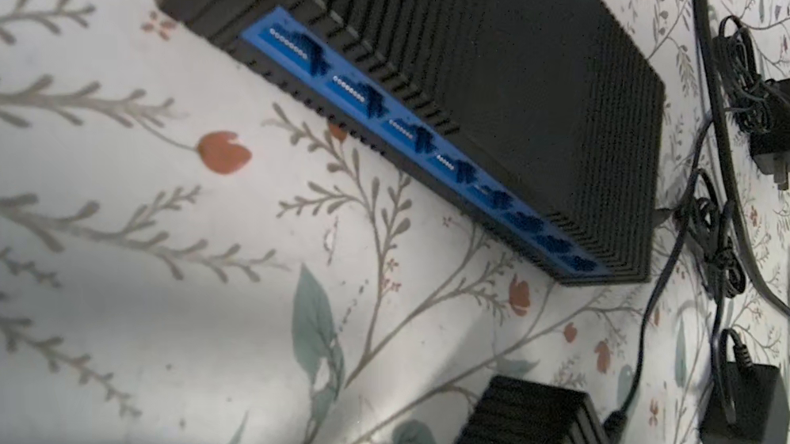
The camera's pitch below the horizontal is 47°.
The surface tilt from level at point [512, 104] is 1°.
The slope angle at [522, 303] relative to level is 0°.
